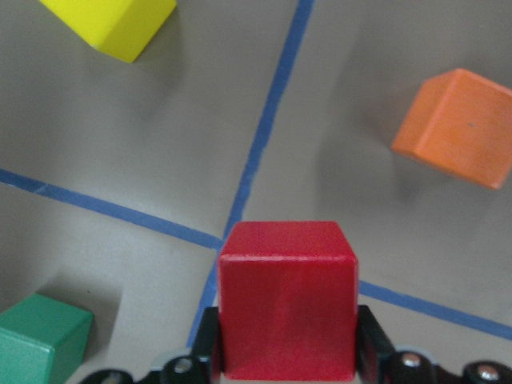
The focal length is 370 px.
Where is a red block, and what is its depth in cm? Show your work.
Location: (289, 272)
Endpoints: (219, 301), (356, 301)
Apparent size = 356 − 219 = 137 px
True size ≈ 4.9 cm
Depth = focal length × true size ÷ apparent size = 370 × 4.9 ÷ 137 = 13.2 cm
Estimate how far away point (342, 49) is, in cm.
23.4
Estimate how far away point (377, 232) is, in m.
0.253
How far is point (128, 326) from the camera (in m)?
0.278
